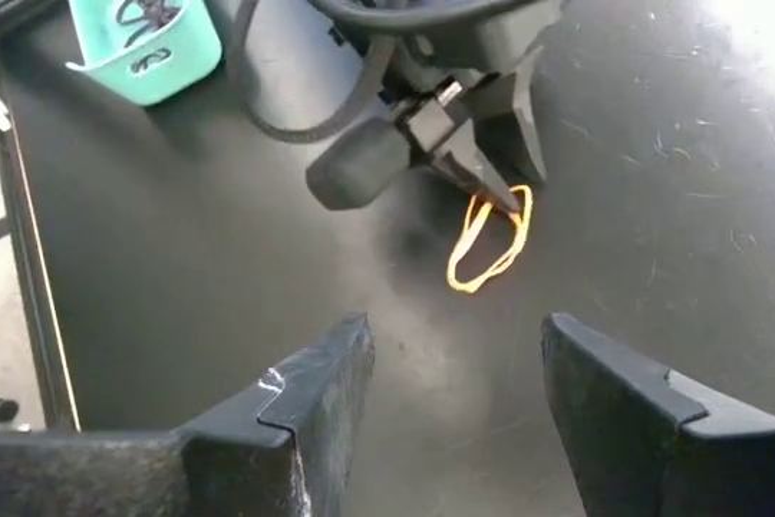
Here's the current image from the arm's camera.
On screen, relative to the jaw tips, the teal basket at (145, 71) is higher.
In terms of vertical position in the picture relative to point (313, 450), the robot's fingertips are further up.
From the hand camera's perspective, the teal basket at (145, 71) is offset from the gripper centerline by 64 mm up.
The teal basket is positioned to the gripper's left.
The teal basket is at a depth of 343 mm.
